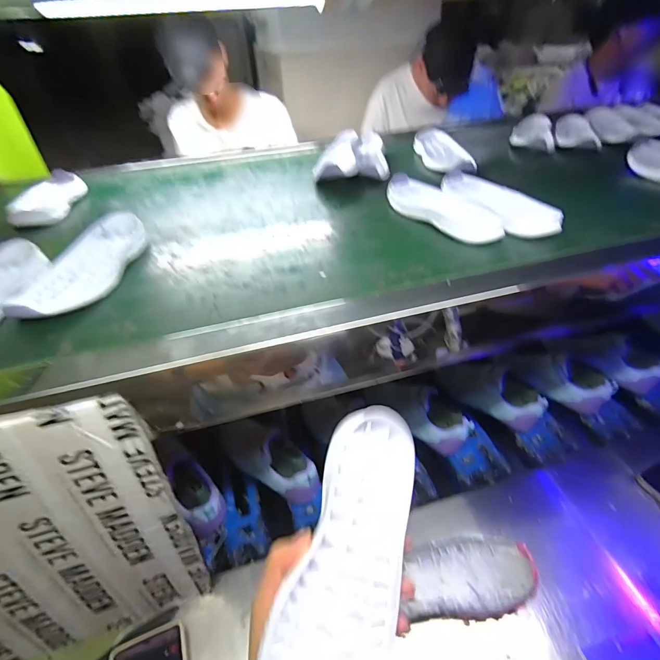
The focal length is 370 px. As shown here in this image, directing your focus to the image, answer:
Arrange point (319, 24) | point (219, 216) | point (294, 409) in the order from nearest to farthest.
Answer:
point (219, 216) < point (294, 409) < point (319, 24)

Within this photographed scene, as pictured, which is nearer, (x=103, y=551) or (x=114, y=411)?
(x=114, y=411)

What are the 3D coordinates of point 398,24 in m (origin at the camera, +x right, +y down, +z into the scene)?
(0.259, -1.150, 1.385)

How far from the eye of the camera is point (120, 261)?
47.2cm

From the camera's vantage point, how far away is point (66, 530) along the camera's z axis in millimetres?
362

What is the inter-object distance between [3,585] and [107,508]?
0.142 meters

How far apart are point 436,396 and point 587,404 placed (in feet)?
1.017

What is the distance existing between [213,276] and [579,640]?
1.970 feet

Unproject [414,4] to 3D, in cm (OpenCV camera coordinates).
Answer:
(31.1, -119.6, 135.3)

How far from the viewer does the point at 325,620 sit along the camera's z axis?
25.5 centimetres

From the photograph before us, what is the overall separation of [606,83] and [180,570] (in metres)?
2.189

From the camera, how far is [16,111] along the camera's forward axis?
92.0 cm

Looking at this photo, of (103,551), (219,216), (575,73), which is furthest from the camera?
(575,73)

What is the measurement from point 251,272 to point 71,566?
0.368 m

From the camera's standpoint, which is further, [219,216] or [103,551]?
[219,216]

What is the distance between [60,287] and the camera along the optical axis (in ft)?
1.409

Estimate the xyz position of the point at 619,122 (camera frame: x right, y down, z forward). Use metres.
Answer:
(0.667, -0.478, 0.848)

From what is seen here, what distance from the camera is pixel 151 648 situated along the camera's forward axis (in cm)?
42.5

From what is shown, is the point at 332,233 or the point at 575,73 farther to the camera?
the point at 575,73

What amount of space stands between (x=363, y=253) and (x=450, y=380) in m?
0.380

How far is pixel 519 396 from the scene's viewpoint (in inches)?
26.10

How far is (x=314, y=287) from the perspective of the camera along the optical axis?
1.356 feet

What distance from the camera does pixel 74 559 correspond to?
38.4 centimetres
